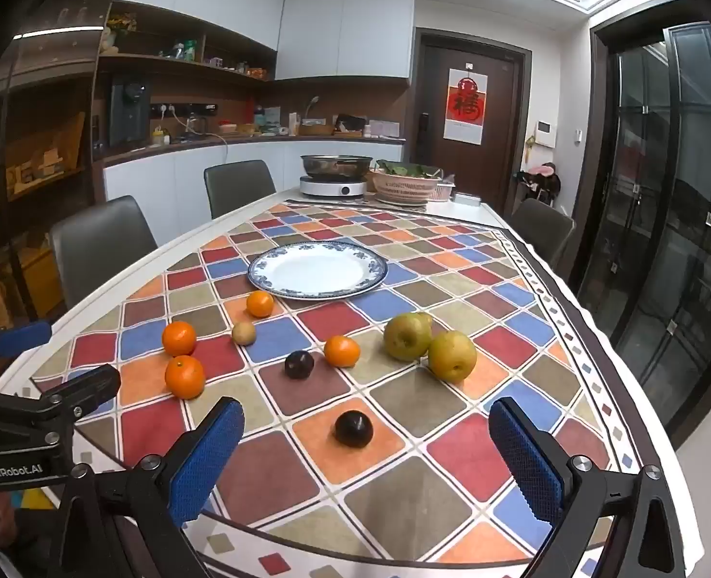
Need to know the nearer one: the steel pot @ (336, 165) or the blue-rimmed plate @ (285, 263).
the blue-rimmed plate

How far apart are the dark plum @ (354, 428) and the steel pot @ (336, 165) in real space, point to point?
about 90.5 centimetres

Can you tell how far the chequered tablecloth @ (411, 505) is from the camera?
about 16.3 centimetres

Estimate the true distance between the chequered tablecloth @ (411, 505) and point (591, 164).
about 215.7 centimetres

